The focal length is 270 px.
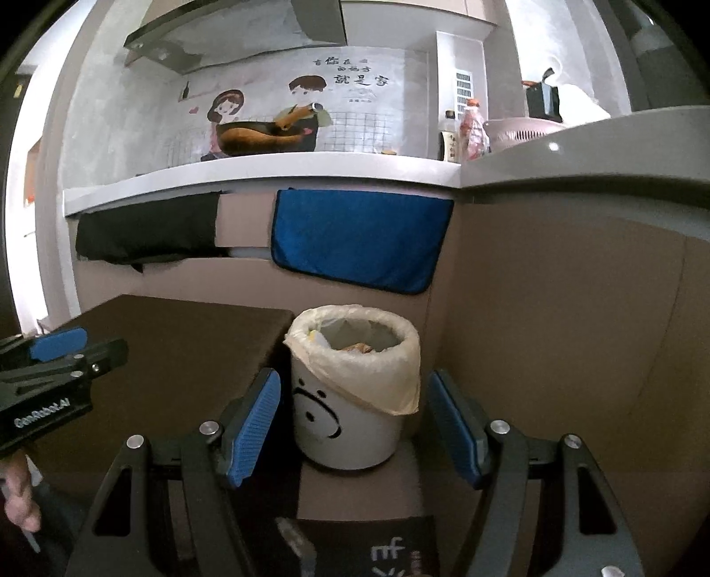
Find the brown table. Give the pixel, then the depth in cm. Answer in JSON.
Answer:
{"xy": [187, 346], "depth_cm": 41.3}

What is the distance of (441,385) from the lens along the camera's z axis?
0.321 feet

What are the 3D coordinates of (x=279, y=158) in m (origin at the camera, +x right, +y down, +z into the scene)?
(-0.151, -0.293, 0.492)

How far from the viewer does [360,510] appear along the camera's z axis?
1.302 feet

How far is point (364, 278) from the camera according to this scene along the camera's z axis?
587 mm

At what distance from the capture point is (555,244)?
239 millimetres

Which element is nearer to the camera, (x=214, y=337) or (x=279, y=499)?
(x=279, y=499)

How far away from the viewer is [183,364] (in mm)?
362

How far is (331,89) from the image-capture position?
0.897m

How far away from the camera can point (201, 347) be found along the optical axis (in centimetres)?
42.1

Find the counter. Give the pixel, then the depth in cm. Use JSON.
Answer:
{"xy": [266, 171], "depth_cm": 50.2}

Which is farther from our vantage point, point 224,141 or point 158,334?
point 224,141

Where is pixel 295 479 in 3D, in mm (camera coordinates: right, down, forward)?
(-113, 345, 440)

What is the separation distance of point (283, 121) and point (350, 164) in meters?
0.311

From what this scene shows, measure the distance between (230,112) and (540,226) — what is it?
1287mm

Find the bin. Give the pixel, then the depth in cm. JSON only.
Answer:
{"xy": [351, 426], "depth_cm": 41.5}

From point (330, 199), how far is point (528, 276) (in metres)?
0.403

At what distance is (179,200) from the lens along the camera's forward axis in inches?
21.24

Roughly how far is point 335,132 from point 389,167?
2.151ft

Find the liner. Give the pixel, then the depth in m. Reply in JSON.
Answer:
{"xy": [377, 377], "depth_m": 0.385}

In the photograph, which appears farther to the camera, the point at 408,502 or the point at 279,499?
the point at 408,502
